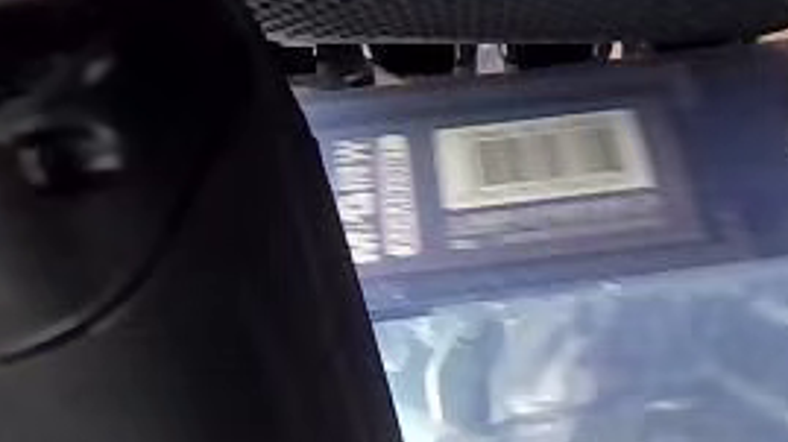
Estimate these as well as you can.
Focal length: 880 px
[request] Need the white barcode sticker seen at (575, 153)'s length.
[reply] 2.6 cm
